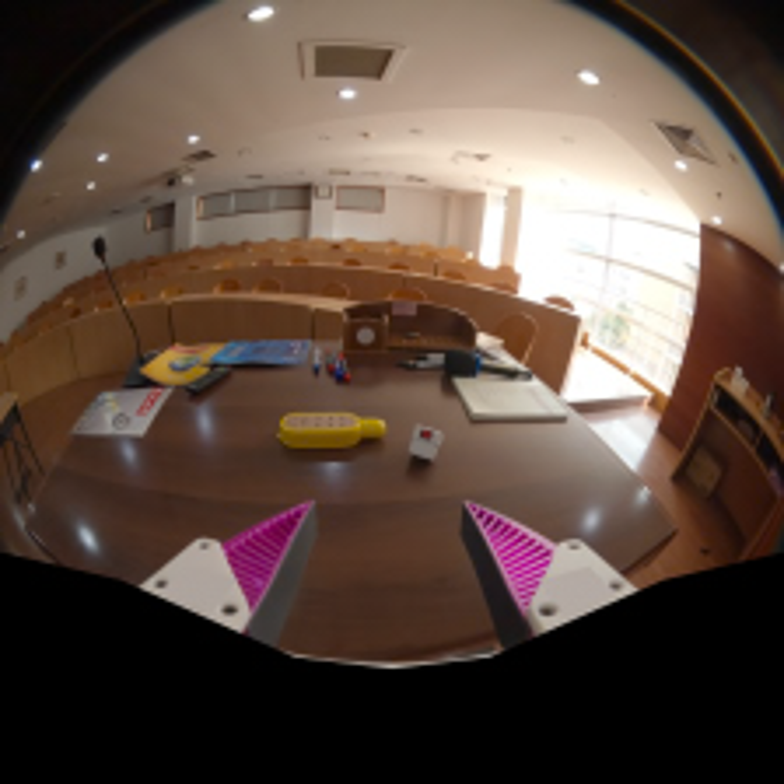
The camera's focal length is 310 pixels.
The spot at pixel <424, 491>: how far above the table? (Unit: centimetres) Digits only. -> 0.0
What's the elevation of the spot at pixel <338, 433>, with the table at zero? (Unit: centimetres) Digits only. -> 2.7
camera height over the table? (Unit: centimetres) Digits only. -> 32.9
